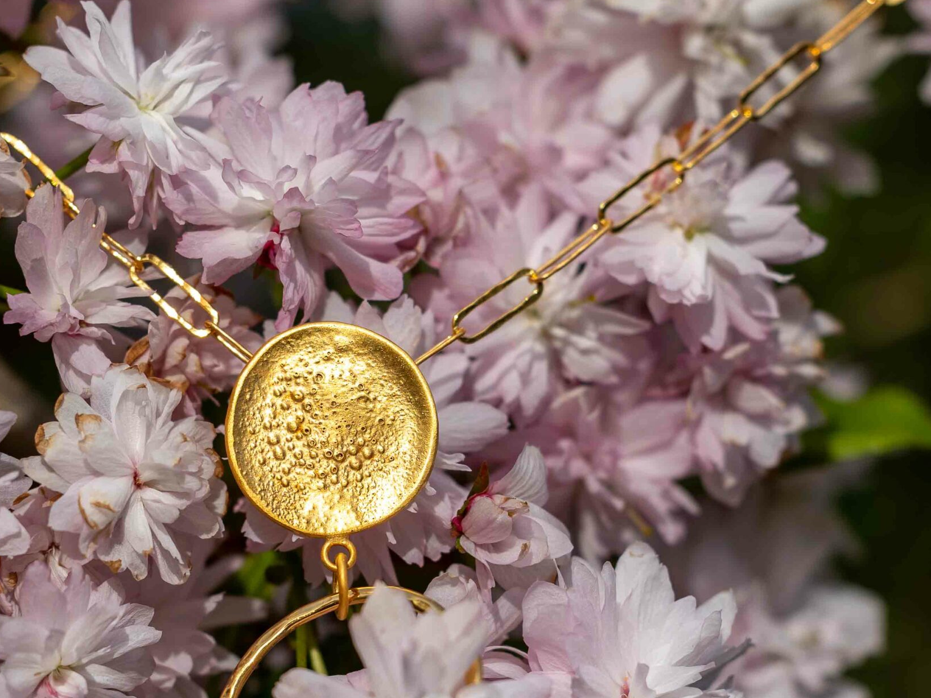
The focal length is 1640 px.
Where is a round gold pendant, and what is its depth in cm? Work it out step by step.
Pixel: (331, 429)
Opposite edges: (287, 526), (373, 333)
Apparent size = √((373 − 287)² + (526 − 333)²) = 211 px
Physical size ≈ 2.5 cm
Distance = focal length × physical size ÷ apparent size = 1640 × 2.5 ÷ 211 = 19.4 cm
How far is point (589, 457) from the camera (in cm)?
22.0
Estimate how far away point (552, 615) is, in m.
0.19
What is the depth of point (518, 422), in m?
0.22
